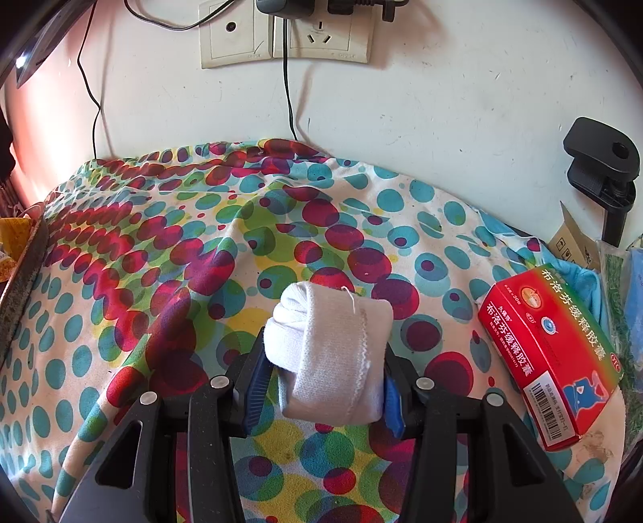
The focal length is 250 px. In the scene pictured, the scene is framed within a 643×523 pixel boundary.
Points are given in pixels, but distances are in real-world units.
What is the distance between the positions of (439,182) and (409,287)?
0.431 ft

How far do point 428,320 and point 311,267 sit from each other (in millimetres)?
81

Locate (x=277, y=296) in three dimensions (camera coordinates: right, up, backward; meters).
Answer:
(-0.026, -0.014, -0.146)

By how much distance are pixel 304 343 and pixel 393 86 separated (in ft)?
0.687

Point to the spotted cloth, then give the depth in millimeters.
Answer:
[160,257], 161 millimeters

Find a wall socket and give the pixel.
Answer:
(340, 42)

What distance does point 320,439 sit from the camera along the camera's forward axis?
0.097 m

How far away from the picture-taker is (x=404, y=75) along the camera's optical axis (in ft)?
0.487

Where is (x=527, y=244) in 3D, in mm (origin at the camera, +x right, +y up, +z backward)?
(190, 27, -167)

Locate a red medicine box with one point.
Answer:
[551,357]

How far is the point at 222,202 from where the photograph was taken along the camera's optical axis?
0.204 m

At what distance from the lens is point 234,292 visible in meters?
0.144

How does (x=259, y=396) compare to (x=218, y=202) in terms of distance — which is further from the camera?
(x=218, y=202)

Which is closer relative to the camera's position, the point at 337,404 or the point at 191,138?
the point at 337,404

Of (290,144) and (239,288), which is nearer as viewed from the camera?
(239,288)

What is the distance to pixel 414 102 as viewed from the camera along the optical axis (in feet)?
0.541

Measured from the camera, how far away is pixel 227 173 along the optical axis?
0.228 meters

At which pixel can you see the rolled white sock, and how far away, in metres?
(333, 354), 0.081 metres

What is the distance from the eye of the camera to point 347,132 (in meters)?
0.207

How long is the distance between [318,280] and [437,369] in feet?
0.288

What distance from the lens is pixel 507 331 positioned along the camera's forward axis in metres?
0.110
